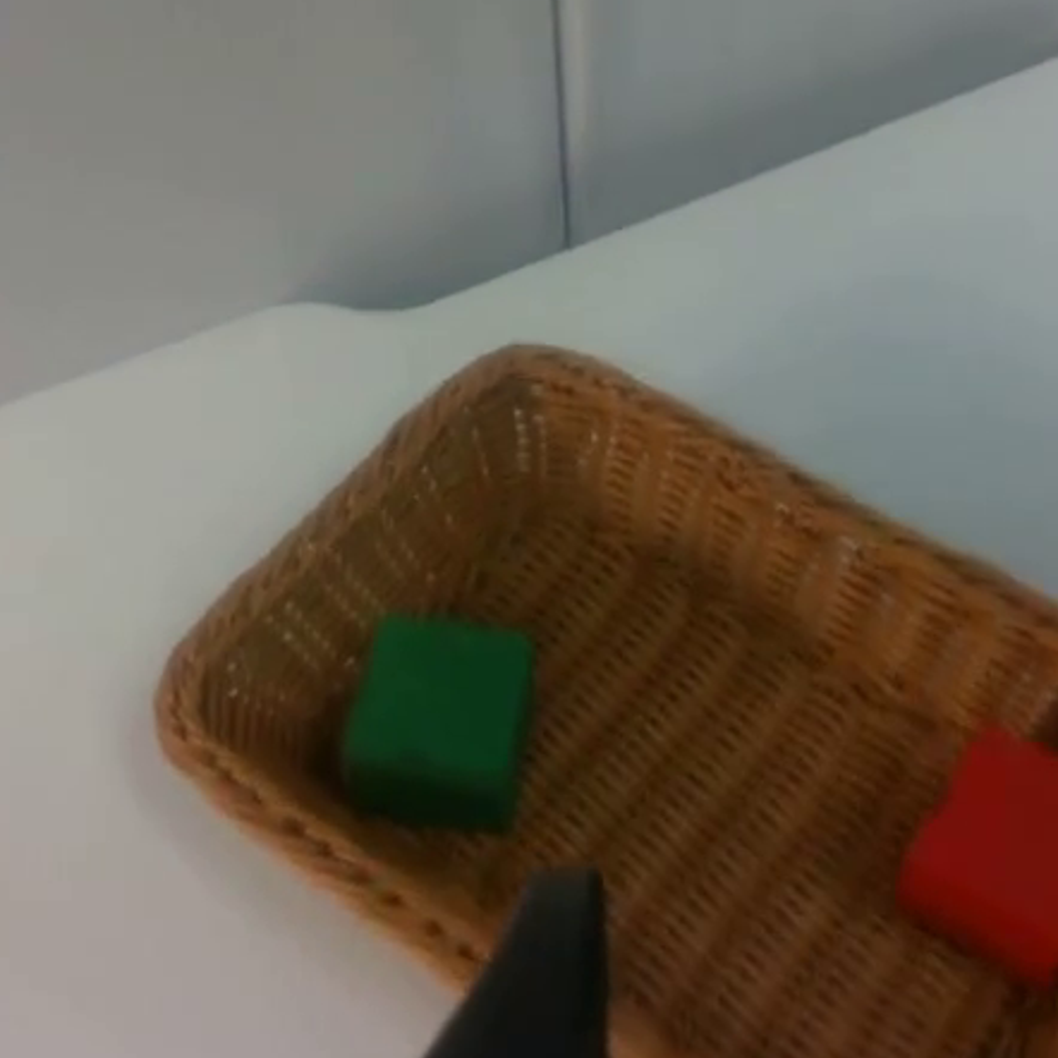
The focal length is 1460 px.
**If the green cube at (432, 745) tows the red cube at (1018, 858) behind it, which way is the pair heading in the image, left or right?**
Left

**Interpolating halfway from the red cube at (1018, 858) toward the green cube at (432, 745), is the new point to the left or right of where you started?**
Left

